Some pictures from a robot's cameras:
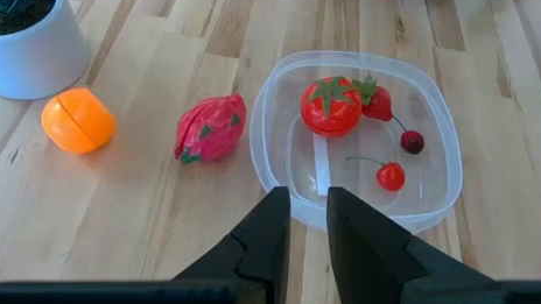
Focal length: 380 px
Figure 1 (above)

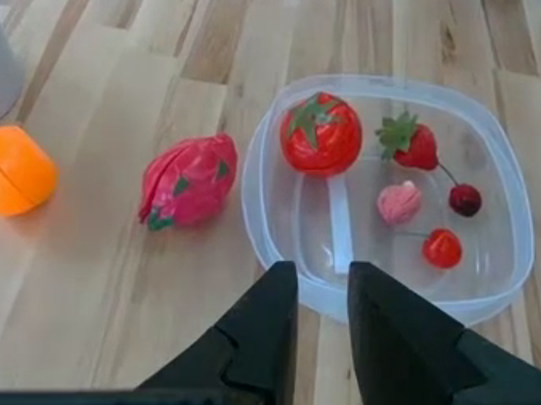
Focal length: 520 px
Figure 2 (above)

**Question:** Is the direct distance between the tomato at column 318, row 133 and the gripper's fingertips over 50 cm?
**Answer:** no

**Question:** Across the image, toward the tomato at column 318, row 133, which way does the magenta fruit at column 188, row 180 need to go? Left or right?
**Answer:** right

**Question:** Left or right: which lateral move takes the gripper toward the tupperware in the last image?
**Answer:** right

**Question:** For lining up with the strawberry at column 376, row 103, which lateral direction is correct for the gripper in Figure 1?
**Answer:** right

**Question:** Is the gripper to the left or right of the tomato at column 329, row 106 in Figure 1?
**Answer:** left

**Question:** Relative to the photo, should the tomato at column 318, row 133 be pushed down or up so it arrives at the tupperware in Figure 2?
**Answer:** down

